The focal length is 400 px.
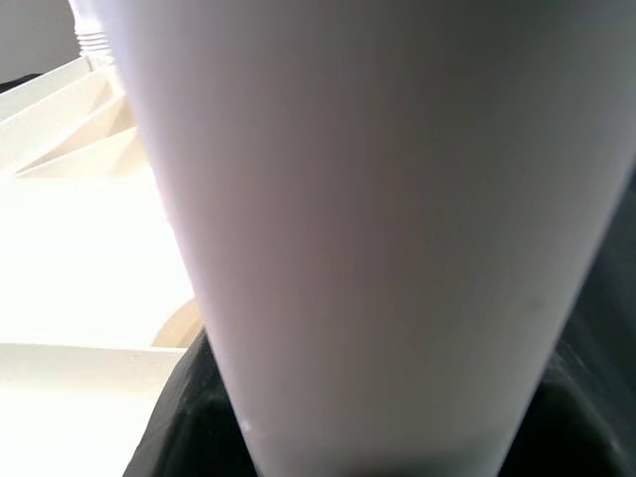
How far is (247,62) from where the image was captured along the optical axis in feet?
0.129

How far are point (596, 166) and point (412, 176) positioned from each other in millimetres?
23

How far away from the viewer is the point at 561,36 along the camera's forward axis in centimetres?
3.7

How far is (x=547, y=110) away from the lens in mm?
41

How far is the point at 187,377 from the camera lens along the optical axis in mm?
62

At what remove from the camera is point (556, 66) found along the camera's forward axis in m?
0.039

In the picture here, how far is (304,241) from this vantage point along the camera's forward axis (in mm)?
46

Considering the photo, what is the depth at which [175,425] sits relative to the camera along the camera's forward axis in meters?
0.057

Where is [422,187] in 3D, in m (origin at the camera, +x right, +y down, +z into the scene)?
(0.011, -0.005, 0.042)

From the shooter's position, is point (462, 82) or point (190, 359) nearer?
point (462, 82)

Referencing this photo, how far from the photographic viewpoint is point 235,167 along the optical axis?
0.148ft

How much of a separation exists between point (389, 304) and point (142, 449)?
0.041 m

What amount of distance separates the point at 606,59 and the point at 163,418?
0.070 m

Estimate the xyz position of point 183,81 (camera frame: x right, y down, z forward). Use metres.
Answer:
(-0.014, -0.016, 0.043)

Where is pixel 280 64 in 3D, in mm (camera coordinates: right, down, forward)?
(-4, -16, 39)

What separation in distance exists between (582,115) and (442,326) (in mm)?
29

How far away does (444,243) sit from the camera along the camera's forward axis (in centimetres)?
4.6

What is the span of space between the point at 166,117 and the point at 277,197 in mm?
16

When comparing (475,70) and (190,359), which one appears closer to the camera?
(475,70)
